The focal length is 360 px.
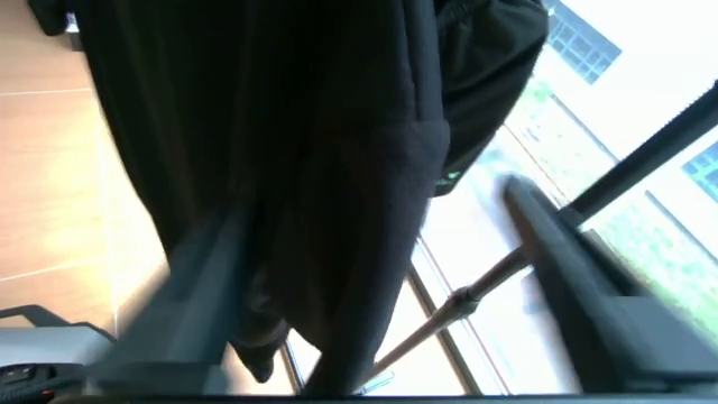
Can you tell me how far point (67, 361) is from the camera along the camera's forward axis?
0.78 m

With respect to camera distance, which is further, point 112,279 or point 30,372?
point 112,279

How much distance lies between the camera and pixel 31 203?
121.9cm

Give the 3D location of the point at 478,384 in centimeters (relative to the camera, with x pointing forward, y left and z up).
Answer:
(118.0, -40.6, -60.2)

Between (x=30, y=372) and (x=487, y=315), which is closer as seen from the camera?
(x=30, y=372)

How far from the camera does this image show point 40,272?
110.2 centimetres

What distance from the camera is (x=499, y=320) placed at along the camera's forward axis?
1.29m

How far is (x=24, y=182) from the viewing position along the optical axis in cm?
125.6

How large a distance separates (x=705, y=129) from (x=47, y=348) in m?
1.10

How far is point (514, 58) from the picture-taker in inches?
16.82

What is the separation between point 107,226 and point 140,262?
18.8 centimetres

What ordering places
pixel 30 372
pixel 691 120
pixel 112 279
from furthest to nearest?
pixel 112 279, pixel 30 372, pixel 691 120

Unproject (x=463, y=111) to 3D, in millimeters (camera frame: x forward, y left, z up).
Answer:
(493, -148, 123)

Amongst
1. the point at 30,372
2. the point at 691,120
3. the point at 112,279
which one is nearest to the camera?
the point at 691,120

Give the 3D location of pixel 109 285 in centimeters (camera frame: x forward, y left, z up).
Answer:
(112.5, 77.2, -26.4)

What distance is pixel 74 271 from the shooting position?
112.6cm

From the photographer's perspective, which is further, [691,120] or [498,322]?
[498,322]

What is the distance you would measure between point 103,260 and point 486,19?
129.1 centimetres

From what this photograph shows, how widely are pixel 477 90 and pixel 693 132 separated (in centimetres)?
29.9

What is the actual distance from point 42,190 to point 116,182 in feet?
0.74

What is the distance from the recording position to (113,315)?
107.7 cm

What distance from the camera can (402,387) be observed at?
114.8 cm

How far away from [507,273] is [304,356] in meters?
0.90
